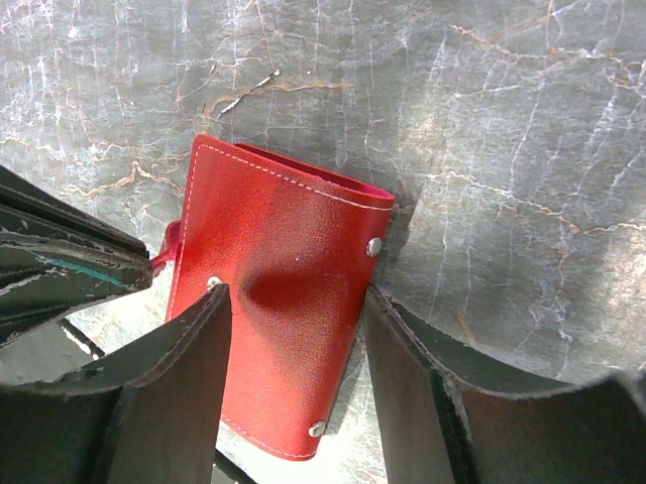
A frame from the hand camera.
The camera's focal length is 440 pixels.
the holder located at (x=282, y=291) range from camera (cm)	14.7
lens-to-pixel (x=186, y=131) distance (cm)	18.6
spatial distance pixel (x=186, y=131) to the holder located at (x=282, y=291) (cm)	8.8
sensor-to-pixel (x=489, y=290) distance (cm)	13.5
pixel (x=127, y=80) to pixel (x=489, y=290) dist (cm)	18.0
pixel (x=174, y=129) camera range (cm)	18.9
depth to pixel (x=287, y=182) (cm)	13.9
